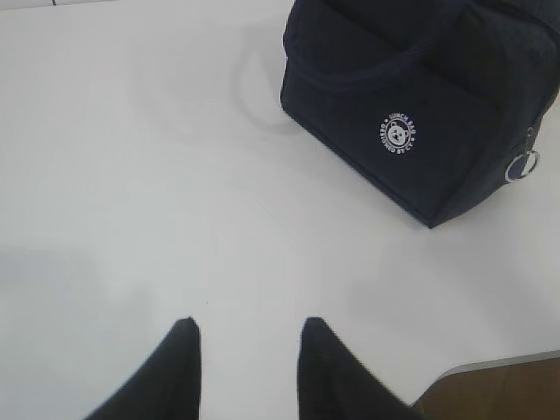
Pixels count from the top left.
<question>Would rotating the camera to the right push the bag at (430, 92) further from the centre of view?</question>
<answer>no</answer>
<question>If you were moving the logo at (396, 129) instead, would you move it right or left, as the camera sees it, to put it dead centre?</question>
<answer>left</answer>
